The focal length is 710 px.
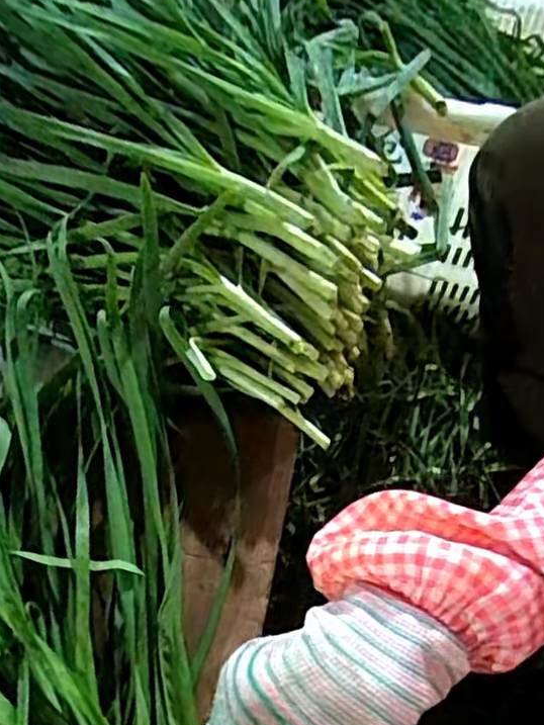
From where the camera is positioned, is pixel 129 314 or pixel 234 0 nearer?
pixel 129 314

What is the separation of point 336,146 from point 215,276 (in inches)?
3.95

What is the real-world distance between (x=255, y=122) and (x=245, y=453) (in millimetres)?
190

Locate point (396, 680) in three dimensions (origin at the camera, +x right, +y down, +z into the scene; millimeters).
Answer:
(50, 127, 261)

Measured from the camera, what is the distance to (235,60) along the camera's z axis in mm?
471

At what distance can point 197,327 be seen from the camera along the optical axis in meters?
0.43

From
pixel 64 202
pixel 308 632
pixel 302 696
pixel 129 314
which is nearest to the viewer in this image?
pixel 302 696

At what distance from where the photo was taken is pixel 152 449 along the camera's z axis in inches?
15.51

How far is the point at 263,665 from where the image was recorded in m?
0.26

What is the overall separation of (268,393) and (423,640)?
0.18 metres

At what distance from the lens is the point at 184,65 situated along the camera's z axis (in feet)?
1.52

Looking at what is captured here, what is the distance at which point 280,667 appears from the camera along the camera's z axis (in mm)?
260

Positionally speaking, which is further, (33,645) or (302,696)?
(33,645)

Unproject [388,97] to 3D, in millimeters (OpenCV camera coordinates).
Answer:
(84, -178, 559)

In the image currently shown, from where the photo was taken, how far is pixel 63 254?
0.44 meters

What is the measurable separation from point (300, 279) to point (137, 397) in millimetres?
114

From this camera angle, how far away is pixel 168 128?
458mm

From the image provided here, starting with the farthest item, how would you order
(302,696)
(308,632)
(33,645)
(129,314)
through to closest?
1. (129,314)
2. (33,645)
3. (308,632)
4. (302,696)

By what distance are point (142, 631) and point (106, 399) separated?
0.13 m

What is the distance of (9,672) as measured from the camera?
12.72 inches

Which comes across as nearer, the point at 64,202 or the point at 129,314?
the point at 129,314

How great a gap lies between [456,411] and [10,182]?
47.3 centimetres

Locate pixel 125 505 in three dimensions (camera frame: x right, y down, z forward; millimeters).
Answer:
(-79, 80, 380)
